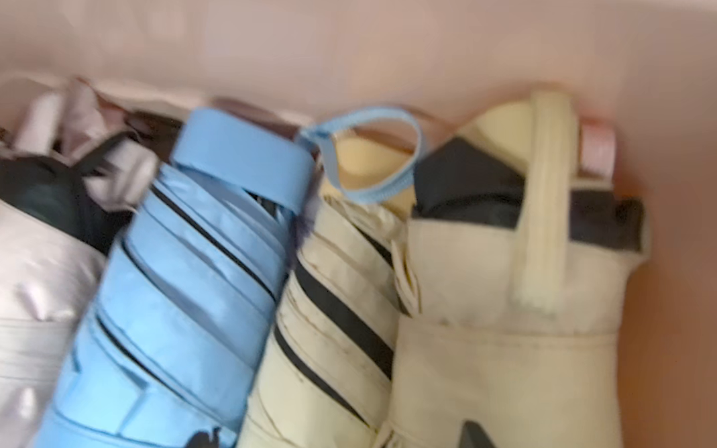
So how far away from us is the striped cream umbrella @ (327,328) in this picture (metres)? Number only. 0.148
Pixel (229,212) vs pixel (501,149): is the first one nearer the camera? No
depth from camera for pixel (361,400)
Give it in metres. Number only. 0.147
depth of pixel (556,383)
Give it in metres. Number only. 0.113
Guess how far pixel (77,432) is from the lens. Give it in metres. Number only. 0.135
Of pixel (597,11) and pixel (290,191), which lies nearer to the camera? pixel (597,11)
